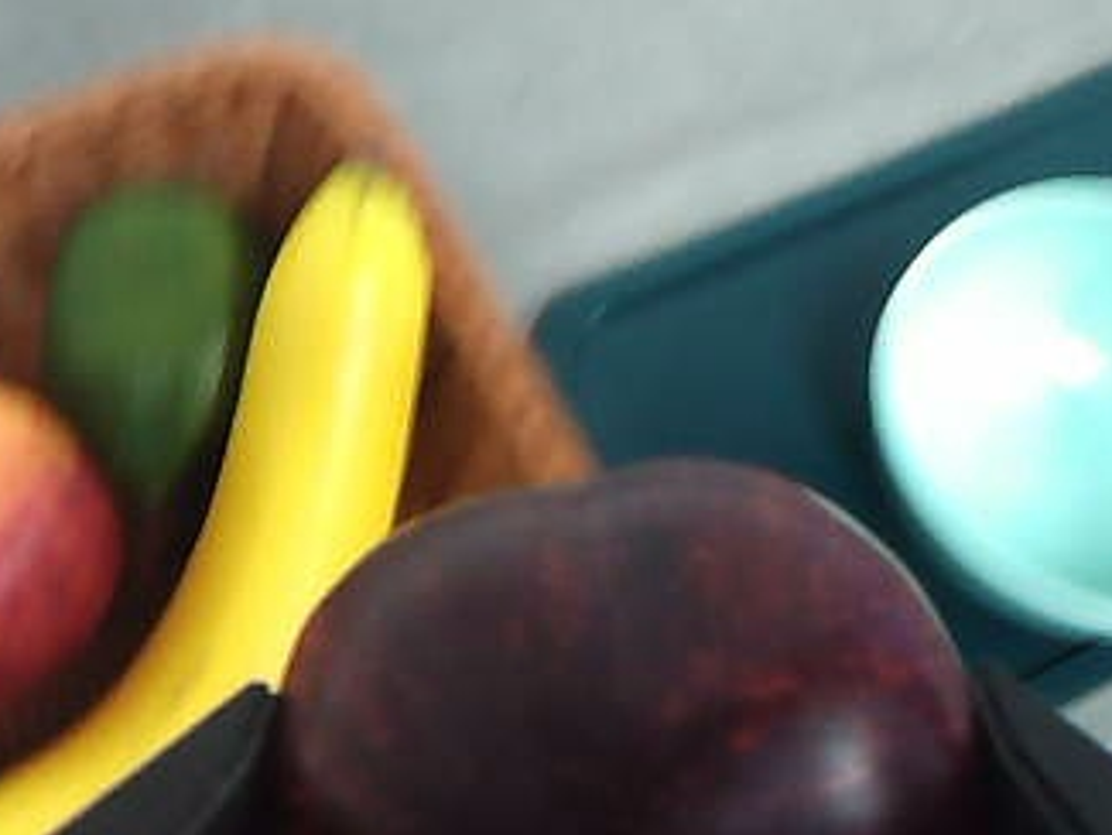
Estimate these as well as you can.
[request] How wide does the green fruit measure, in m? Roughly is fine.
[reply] 0.05m
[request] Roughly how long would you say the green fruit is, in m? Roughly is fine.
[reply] 0.07m
